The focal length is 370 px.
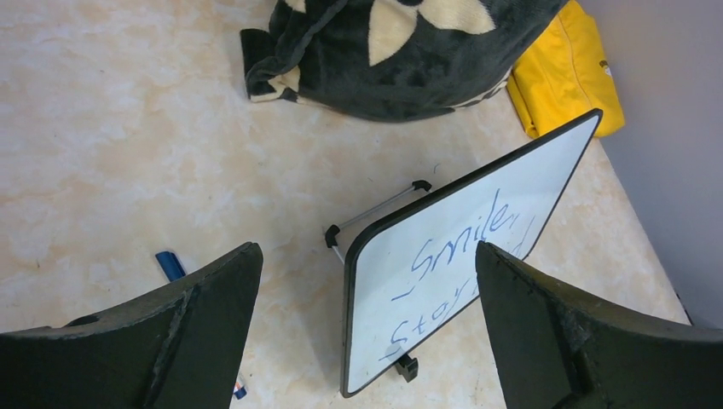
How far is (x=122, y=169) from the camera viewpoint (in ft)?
1.086

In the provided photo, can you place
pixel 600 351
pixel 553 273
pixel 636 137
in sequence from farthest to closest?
1. pixel 636 137
2. pixel 553 273
3. pixel 600 351

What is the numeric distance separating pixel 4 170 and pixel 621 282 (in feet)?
2.544

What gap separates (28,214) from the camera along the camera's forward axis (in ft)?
0.953

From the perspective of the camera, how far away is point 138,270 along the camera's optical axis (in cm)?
31.0

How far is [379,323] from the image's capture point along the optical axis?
274mm

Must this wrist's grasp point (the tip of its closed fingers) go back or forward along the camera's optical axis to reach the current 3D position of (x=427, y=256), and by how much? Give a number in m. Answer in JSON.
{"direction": "forward", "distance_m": 0.113}

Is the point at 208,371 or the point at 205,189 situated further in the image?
the point at 205,189

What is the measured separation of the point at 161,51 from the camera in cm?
38.4

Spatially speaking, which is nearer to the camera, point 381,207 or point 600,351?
point 600,351

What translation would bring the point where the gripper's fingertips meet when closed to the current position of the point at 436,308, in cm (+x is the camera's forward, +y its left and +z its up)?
(19.2, -6.4, -7.7)

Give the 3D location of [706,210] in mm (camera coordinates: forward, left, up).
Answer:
(637, -594, -11)

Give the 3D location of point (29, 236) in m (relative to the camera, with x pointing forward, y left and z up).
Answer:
(0.286, 0.266, -0.025)

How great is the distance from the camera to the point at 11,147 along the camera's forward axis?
0.986ft

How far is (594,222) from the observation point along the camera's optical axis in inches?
23.92

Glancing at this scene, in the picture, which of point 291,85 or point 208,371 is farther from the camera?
point 291,85

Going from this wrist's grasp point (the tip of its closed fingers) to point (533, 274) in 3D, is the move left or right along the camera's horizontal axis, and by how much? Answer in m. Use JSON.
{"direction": "right", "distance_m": 0.050}

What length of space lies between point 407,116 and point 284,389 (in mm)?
342

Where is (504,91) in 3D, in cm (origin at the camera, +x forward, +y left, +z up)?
(62.1, -23.2, 19.2)

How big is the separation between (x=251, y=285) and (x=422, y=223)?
4.82 inches

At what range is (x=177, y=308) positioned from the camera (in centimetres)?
8.5

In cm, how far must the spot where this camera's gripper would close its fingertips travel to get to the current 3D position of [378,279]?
8.7

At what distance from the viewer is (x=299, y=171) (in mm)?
406

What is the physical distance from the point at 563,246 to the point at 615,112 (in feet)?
1.041

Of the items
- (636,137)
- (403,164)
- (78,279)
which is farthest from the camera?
(636,137)

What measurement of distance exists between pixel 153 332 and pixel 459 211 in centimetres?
21.0

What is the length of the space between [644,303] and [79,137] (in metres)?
0.793
